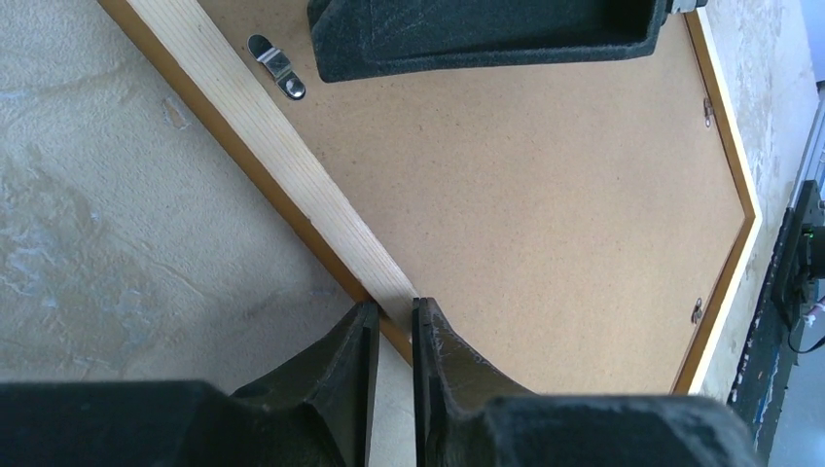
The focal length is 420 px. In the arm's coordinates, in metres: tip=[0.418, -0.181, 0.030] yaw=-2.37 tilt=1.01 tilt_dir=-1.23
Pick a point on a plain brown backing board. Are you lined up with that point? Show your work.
Plain brown backing board: at (534, 180)
Going straight down, the gripper lands at: (395, 307)
Gap right in the picture ≈ 0.084 m
Gap up in the picture ≈ 0.056 m
Picture right, in the arm's axes = (cos(yaw), sin(yaw)) = (cos(-2.37), sin(-2.37)) = (-0.717, -0.697)
Picture up, in the arm's axes = (-sin(yaw), cos(yaw)) = (0.697, -0.717)
Move = gap right · picture right + gap up · picture up = 0.084 · (-0.717, -0.697) + 0.056 · (0.697, -0.717) = (-0.021, -0.099) m
New position = tip + move = (0.418, -0.181) + (-0.021, -0.099) = (0.397, -0.280) m
Distance to move = √((-0.021)² + (-0.099)²) = 0.101 m
Lined up (within 0.02 m)? 0.101 ≥ 0.02, so no
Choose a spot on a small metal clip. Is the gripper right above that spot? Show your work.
Small metal clip: at (268, 53)
Going straight down, the gripper lands at: (395, 307)
Gap right in the picture ≈ -0.046 m
Gap up in the picture ≈ 0.081 m
Picture right, in the arm's axes = (cos(yaw), sin(yaw)) = (cos(-2.37), sin(-2.37)) = (-0.717, -0.697)
Picture up, in the arm's axes = (-sin(yaw), cos(yaw)) = (0.697, -0.717)
Move = gap right · picture right + gap up · picture up = -0.046 · (-0.717, -0.697) + 0.081 · (0.697, -0.717) = (0.089, -0.026) m
New position = tip + move = (0.418, -0.181) + (0.089, -0.026) = (0.507, -0.207) m
Distance to move = √(0.089² + (-0.026)²) = 0.093 m
Lined up (within 0.02 m)? 0.093 ≥ 0.02, so no
